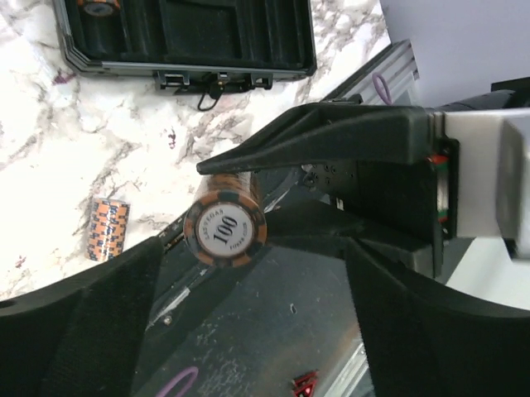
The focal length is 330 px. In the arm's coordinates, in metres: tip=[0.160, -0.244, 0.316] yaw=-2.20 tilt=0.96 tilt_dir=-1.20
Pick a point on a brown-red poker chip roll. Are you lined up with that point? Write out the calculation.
Brown-red poker chip roll: at (109, 214)
Spot straight below the gripper: (239, 239)
Error right in the image ≈ -0.007 m
Error up in the image ≈ -0.019 m (measured in the arm's xy plane; from this camera angle, the point appears above the landing spot)
Image right, in the arm's axes = (cos(yaw), sin(yaw)) = (cos(-2.20), sin(-2.20)) = (-0.589, -0.808)
Image up, in the arm's axes = (-sin(yaw), cos(yaw)) = (0.808, -0.589)
Move = error right × image right + error up × image up = -0.007 × (-0.589, -0.808) + (-0.019) × (0.808, -0.589) = (-0.011, 0.017) m
New position = tip + move = (0.160, -0.244) + (-0.011, 0.017) = (0.149, -0.227) m
Length of the move = √((-0.011)² + 0.017²) = 0.02025 m
Lined up (within 0.02 m)? 0.02025 ≥ 0.02, so no
